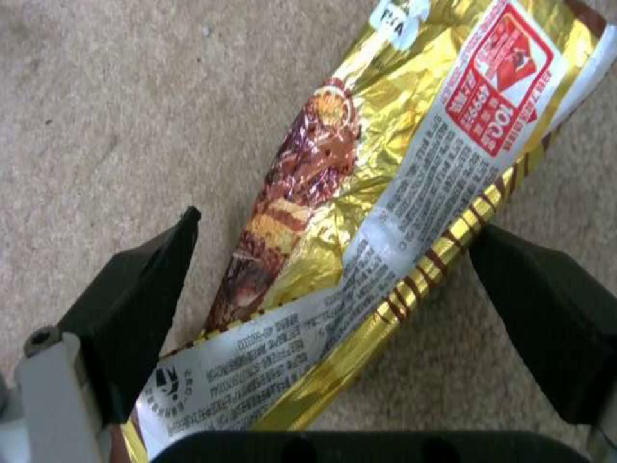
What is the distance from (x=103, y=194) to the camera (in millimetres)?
149

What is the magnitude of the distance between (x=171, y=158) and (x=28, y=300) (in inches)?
3.23

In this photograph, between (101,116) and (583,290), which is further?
(101,116)

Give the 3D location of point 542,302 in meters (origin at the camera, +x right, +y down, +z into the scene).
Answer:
(0.062, 0.013, 0.081)

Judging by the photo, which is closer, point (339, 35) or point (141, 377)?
point (141, 377)

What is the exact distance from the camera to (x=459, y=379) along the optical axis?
113 millimetres

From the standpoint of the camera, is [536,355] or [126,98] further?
[126,98]

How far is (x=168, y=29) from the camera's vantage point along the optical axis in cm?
15.9

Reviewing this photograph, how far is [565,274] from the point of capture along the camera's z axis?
8.2 cm

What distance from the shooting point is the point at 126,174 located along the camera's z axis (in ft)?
0.489

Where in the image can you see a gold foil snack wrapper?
(359,212)

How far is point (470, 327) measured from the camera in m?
0.116

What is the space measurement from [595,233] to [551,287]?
59 mm

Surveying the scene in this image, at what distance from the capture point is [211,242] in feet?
0.448

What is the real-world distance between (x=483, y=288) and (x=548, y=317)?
0.039 m

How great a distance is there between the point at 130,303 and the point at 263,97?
9.3cm

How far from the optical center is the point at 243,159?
0.141m

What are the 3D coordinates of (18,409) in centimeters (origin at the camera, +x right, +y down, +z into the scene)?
(-5.8, 2.6, 6.2)
